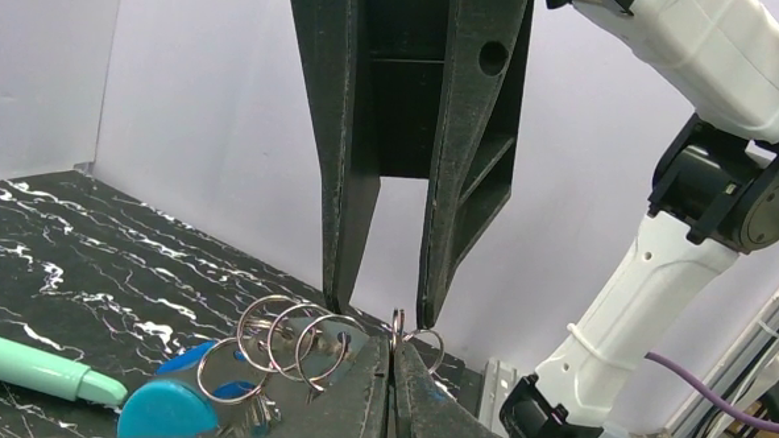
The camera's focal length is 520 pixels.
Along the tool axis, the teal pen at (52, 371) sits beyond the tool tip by 14cm.
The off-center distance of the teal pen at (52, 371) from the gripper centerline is 29cm left.
